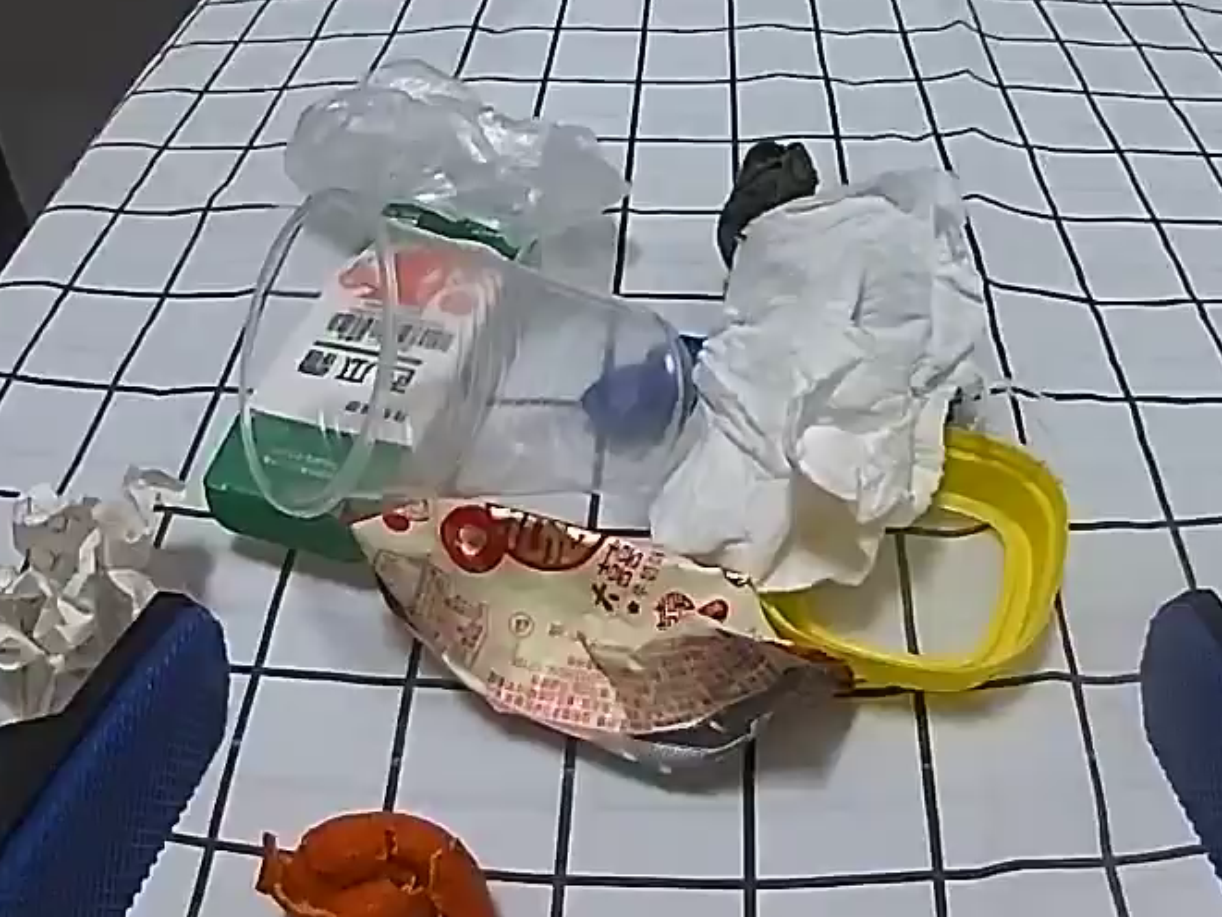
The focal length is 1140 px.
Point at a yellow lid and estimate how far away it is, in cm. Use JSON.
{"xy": [977, 574], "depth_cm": 27.4}
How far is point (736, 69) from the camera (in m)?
0.474
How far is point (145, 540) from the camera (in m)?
0.238
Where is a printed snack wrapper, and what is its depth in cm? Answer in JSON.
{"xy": [607, 629], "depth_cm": 25.1}
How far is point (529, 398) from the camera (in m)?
0.323
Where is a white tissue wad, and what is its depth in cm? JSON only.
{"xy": [847, 352], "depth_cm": 26.6}
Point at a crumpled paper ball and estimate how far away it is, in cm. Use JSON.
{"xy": [61, 574], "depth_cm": 23.5}
